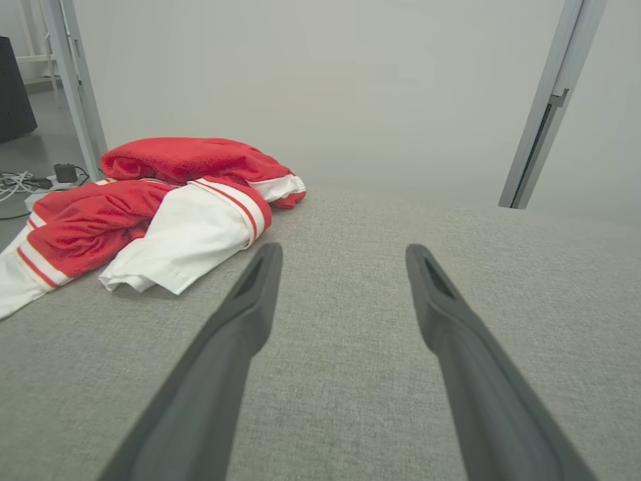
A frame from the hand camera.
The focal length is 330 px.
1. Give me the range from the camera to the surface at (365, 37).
0.611 m
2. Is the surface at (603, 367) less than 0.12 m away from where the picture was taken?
no
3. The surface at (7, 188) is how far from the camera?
1.191 m
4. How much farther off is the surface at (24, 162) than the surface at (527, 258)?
1.052 m
